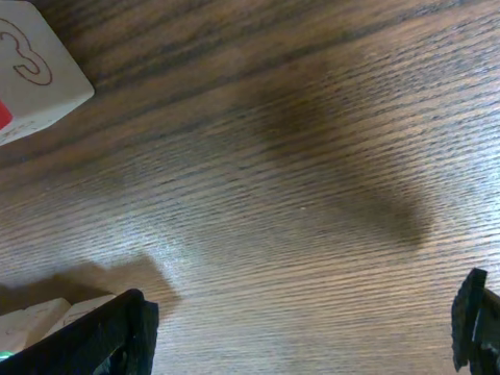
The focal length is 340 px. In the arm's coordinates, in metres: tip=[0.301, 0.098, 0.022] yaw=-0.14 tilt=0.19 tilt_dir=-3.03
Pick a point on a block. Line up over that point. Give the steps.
Block: pixel (22, 82)
Going straight down, the gripper lands at: (302, 242)
Error right in the picture ≈ -0.074 m
Error up in the picture ≈ 0.057 m
Picture right, in the arm's axes = (cos(yaw), sin(yaw)) = (cos(-0.14), sin(-0.14)) = (0.990, -0.140)
Picture up, in the arm's axes = (-sin(yaw), cos(yaw)) = (0.140, 0.990)
Move = error right · picture right + error up · picture up = -0.074 · (0.990, -0.140) + 0.057 · (0.140, 0.990) = (-0.065, 0.067) m
Target = tip + move = (0.301, 0.098) + (-0.065, 0.067) = (0.236, 0.165) m
Distance to move = √((-0.065)² + 0.067²) = 0.093 m
Lined up before the move (within 0.02 m)? 0.093 ≥ 0.02, so no
